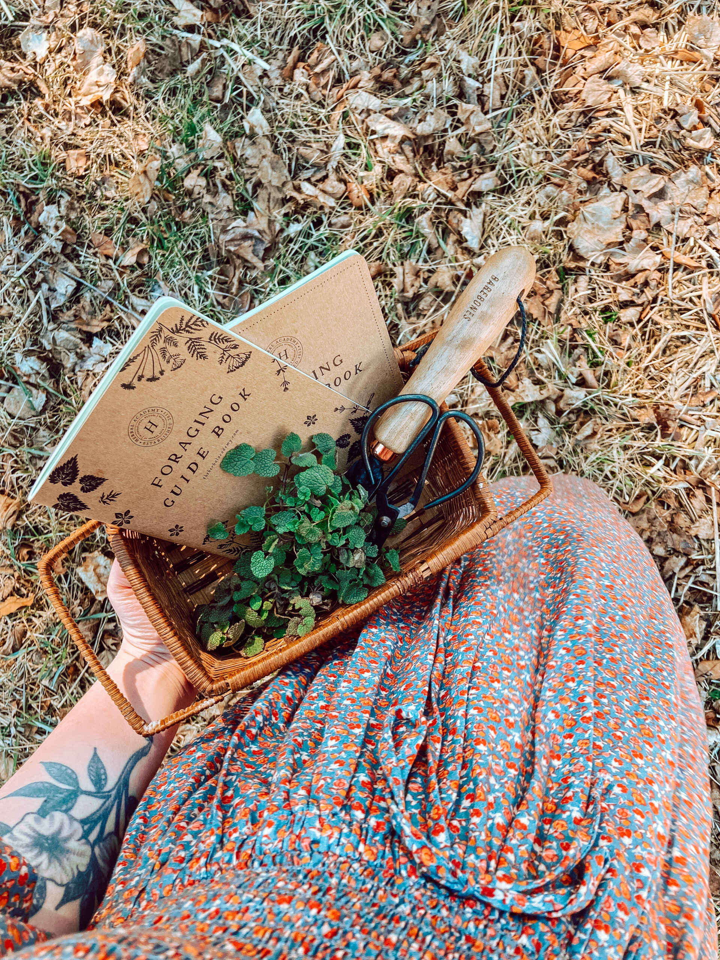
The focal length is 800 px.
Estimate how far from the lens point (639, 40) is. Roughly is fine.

About 28 inches

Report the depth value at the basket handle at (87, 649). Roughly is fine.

About 19 inches

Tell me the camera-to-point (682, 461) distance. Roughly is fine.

About 28 inches

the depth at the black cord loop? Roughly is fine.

About 22 inches

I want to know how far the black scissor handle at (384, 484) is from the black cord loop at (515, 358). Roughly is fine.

About 6 inches

